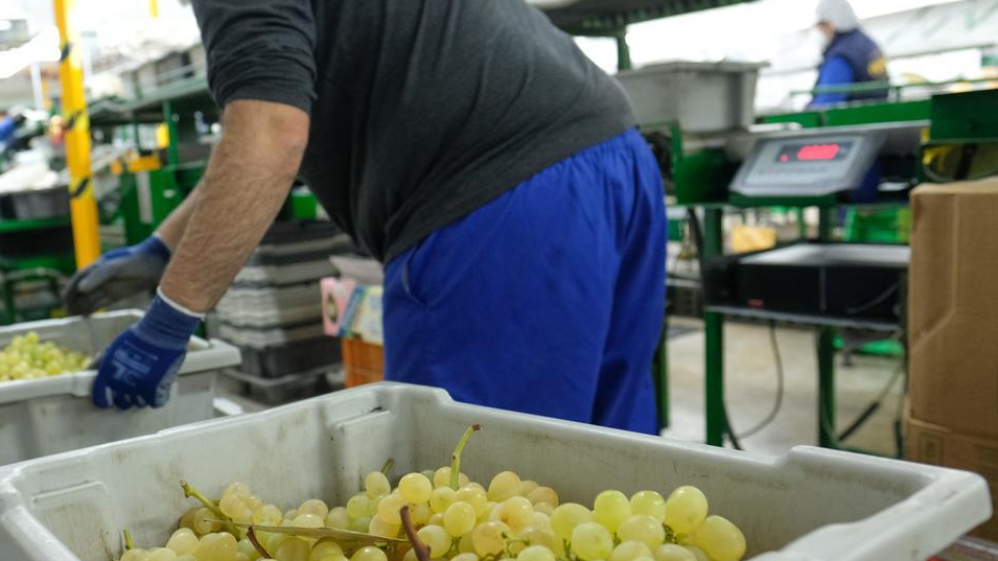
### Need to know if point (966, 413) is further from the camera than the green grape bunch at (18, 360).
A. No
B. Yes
A

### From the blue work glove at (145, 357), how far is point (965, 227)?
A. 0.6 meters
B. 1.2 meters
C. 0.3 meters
B

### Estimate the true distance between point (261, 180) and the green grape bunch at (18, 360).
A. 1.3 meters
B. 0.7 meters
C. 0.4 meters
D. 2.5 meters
B

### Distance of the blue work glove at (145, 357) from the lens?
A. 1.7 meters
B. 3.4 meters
A

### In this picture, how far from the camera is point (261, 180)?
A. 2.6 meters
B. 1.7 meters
B

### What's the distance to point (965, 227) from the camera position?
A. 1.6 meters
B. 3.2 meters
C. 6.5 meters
A

